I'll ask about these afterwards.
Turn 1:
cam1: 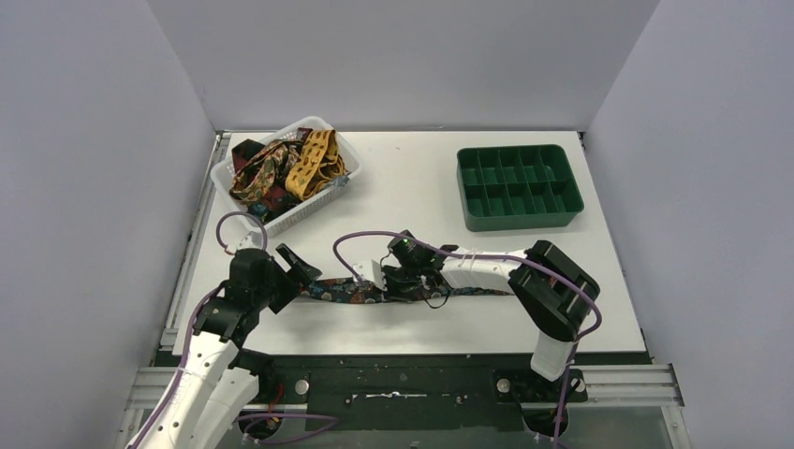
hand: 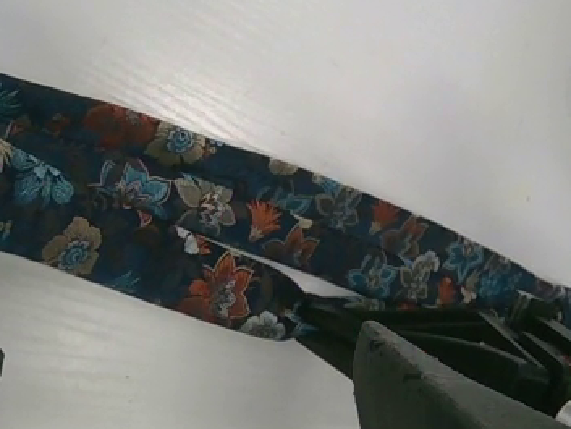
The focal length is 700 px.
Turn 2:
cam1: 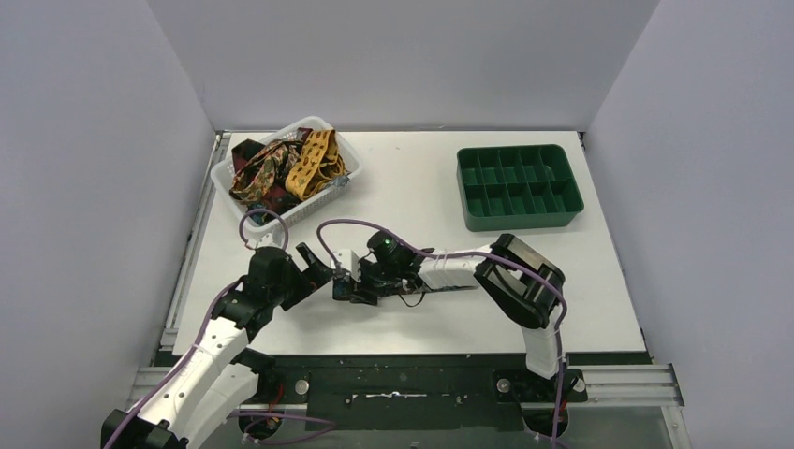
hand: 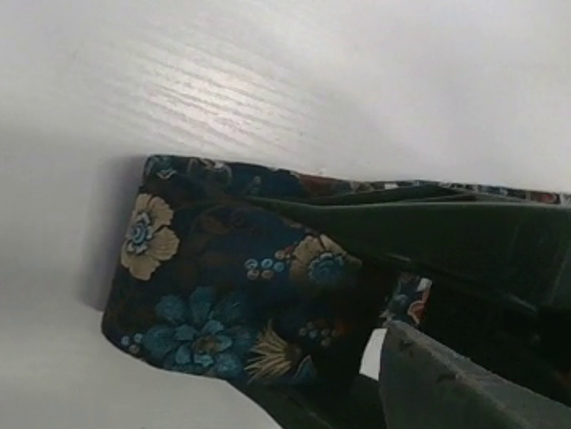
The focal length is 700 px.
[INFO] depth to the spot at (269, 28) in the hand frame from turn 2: 24.7cm.
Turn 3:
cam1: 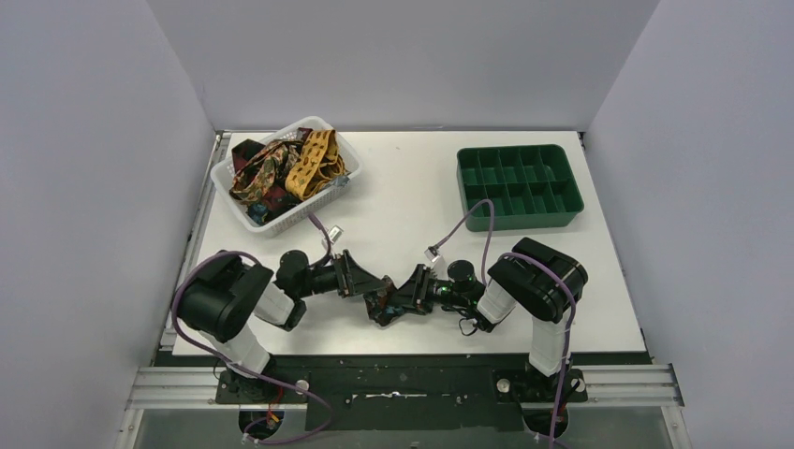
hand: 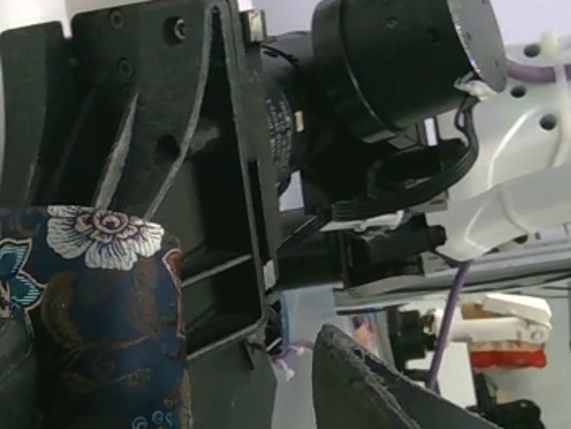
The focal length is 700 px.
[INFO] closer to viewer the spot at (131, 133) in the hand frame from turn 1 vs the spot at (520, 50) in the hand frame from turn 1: The spot at (131, 133) in the hand frame from turn 1.
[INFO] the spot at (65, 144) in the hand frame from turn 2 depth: 20.3cm.
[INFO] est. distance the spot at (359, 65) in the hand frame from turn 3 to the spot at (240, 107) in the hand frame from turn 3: 7.3cm.
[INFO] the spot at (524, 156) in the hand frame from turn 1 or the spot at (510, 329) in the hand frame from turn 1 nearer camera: The spot at (510, 329) in the hand frame from turn 1.
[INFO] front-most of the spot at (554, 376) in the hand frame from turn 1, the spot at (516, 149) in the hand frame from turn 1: The spot at (554, 376) in the hand frame from turn 1.
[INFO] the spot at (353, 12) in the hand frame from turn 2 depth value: 27.2cm.
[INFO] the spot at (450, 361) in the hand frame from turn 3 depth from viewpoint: 329.7cm.
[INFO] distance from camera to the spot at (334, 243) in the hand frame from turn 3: 51.4cm.
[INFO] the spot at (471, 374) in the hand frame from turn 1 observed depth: 27.8cm.
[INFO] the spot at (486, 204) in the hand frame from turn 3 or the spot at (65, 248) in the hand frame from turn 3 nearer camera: The spot at (65, 248) in the hand frame from turn 3.
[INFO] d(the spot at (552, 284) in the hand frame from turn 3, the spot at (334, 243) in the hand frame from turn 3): 49.1cm.
